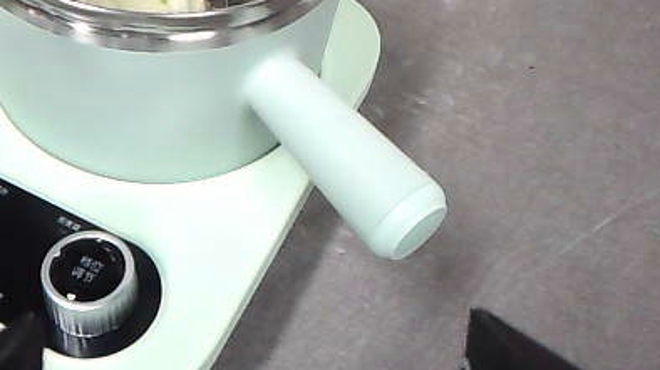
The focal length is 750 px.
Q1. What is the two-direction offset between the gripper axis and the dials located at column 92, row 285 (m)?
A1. Left: 0.06 m, down: 0.07 m

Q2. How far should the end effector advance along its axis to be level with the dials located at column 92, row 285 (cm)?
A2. 13 cm

